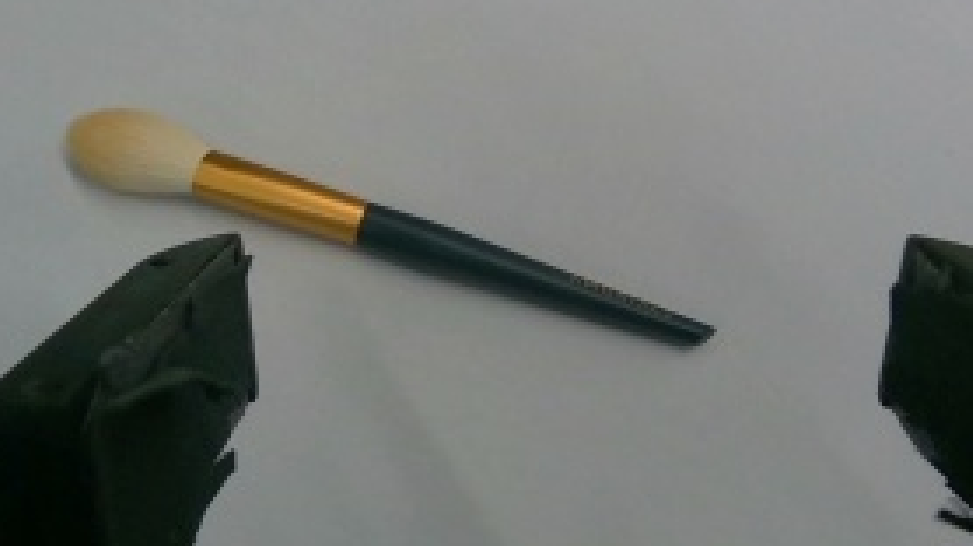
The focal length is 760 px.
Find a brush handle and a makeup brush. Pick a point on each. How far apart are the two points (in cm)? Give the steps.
Brush handle: at (407, 239), depth ≈ 20.7 cm
Makeup brush: at (134, 152), depth ≈ 20.0 cm
Difference across the image ≈ 7.5 cm
Depth difference = 20.7 - 20.0 = 0.7 cm
Distance = √(difference across the image² + depth difference²) = √(7.5² + 0.7²) = 7.5 cm
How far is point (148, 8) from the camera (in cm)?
24.0
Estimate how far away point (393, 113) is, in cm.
23.9
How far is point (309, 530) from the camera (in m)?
0.18
